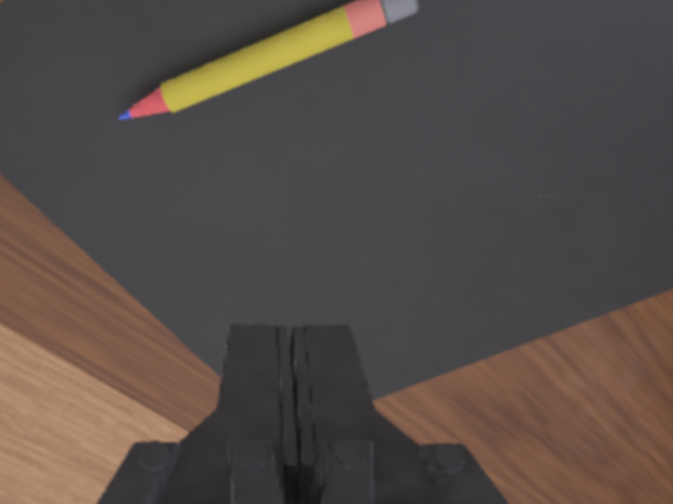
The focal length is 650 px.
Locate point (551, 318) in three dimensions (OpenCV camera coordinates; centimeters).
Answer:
(9.8, 3.1, 31.9)

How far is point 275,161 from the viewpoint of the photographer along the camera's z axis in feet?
0.813

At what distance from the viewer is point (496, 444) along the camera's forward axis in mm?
385

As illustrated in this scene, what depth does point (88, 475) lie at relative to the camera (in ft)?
5.850

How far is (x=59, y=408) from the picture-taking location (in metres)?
1.576

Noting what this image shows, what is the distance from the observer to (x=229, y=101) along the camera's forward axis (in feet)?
0.754

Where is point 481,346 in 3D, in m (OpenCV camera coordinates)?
(0.069, 0.046, 0.327)

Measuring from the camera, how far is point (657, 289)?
1.024ft

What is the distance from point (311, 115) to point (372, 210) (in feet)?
0.164

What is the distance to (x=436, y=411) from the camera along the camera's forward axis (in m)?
0.360

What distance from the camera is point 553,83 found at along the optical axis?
240mm
